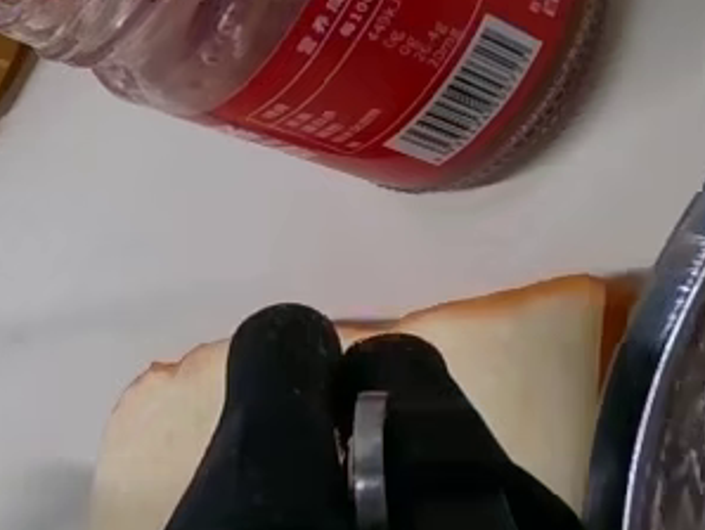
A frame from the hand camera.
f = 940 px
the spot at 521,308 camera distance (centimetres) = 14.1
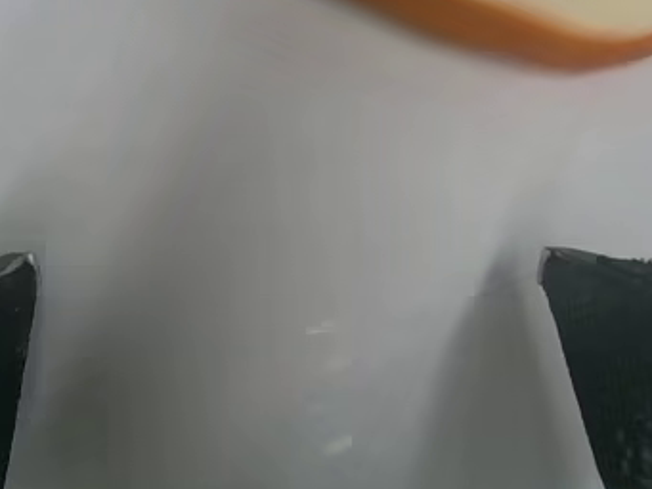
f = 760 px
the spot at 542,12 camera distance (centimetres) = 11.3
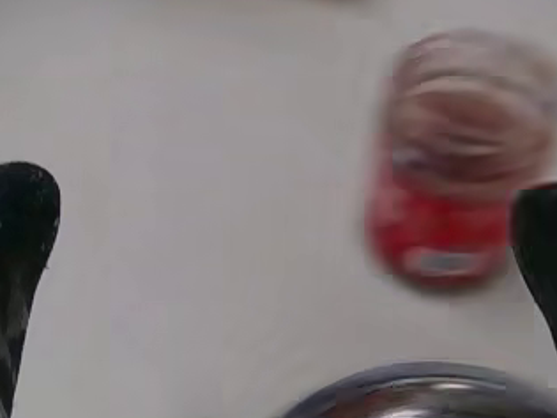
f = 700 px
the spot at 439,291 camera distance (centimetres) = 26.5
